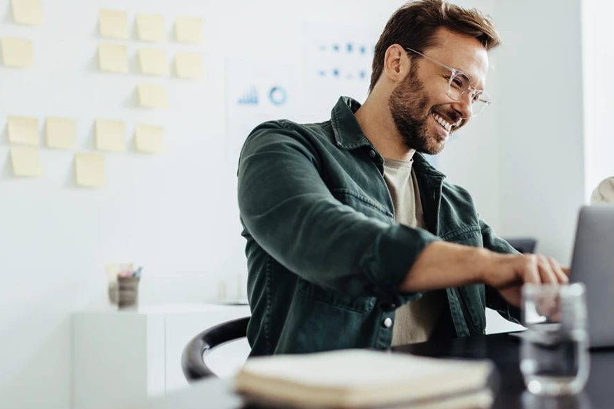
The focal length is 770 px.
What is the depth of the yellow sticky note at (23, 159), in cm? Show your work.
Edges: (9, 161), (40, 161)
True size: about 10.7 cm
Size in the image = 40 - 9 = 31 px
Depth = focal length * true size / size in the image = 770 * 10.7 / 31 = 265.8 cm
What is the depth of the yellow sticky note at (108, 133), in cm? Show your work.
Edges: (110, 119), (110, 151)
True size: about 11.7 cm
Size in the image = 151 - 119 = 32 px
Depth = focal length * true size / size in the image = 770 * 11.7 / 32 = 281.5 cm
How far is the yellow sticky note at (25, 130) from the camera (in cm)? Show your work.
Edges: (6, 130), (39, 130)
True size: about 11.1 cm
Size in the image = 39 - 6 = 33 px
Depth = focal length * true size / size in the image = 770 * 11.1 / 33 = 259.0 cm
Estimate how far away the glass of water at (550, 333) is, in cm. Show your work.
Edges: (551, 285), (555, 396)
True size: about 10.2 cm
Size in the image = sqrt((555 - 551)^2 + (396 - 285)^2) = 111 px
Depth = focal length * true size / size in the image = 770 * 10.2 / 111 = 70.8 cm
